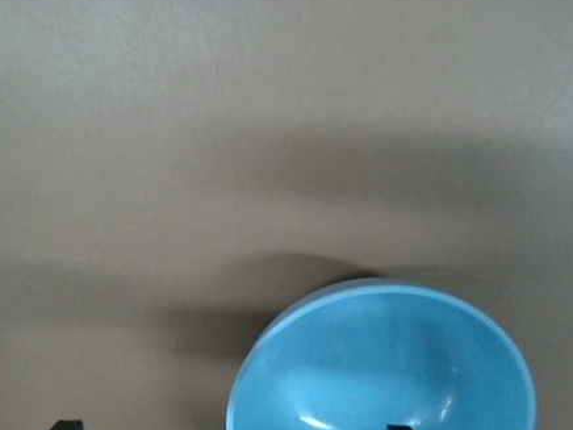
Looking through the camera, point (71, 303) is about 253 millimetres away.
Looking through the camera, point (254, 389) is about 232 millimetres away.
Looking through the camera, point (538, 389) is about 269 millimetres away.
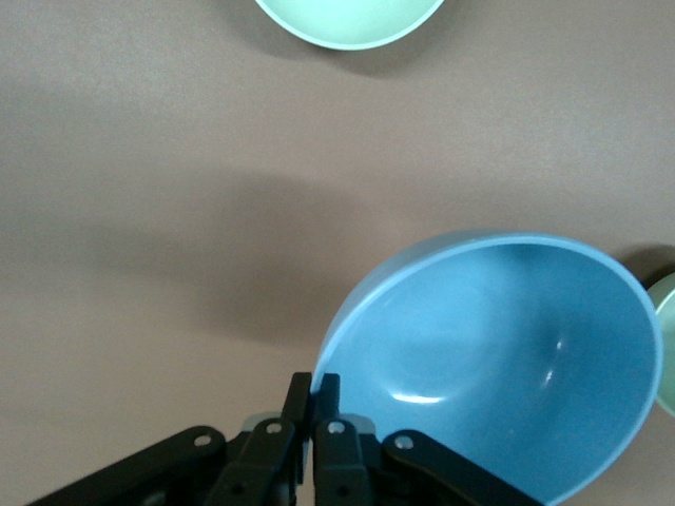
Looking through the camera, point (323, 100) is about 291 millimetres away.
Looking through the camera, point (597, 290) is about 157 millimetres away.
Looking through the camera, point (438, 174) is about 310 millimetres away.
